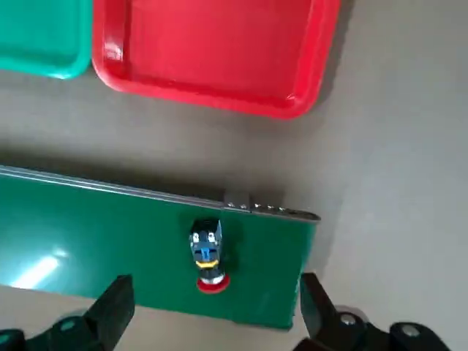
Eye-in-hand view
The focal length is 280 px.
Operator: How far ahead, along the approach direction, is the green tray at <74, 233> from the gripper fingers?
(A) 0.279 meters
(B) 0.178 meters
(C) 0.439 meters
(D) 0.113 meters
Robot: B
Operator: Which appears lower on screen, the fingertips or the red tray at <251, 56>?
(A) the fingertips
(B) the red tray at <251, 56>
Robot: A
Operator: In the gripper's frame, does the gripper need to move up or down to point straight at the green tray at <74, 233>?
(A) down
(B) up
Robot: A
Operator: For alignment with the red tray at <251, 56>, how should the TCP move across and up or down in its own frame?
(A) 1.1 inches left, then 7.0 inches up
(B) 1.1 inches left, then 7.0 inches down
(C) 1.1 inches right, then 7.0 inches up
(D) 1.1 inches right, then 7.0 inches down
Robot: C
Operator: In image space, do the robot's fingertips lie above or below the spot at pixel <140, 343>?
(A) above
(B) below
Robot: A
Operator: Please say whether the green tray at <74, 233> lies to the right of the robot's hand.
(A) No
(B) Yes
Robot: A
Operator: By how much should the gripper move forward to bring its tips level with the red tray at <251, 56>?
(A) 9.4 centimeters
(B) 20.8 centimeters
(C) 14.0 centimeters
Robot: B
